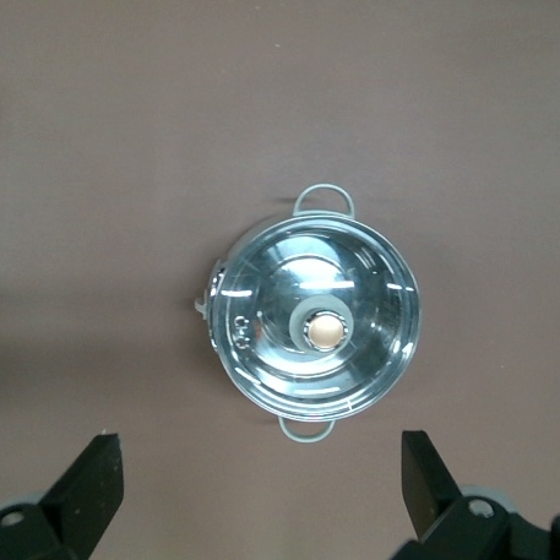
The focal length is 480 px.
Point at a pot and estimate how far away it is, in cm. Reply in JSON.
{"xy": [310, 305], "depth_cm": 51.3}
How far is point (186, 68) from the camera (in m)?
0.632
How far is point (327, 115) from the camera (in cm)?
65.7
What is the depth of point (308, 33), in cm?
64.4
